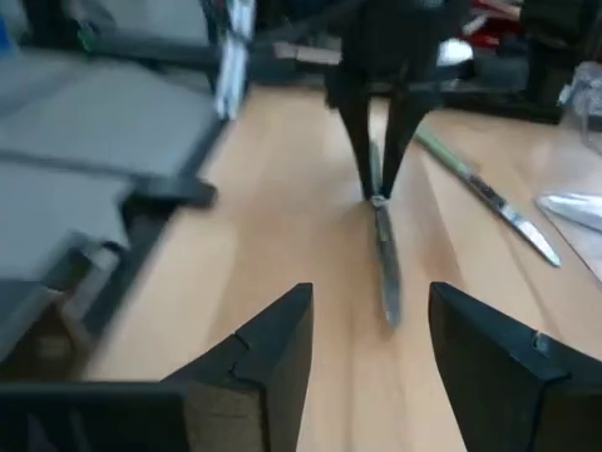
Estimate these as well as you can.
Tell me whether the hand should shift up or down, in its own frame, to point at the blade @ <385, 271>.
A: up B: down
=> B
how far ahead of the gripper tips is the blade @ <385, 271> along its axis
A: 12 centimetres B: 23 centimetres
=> A
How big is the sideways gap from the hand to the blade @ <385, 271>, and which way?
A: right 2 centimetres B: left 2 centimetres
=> A
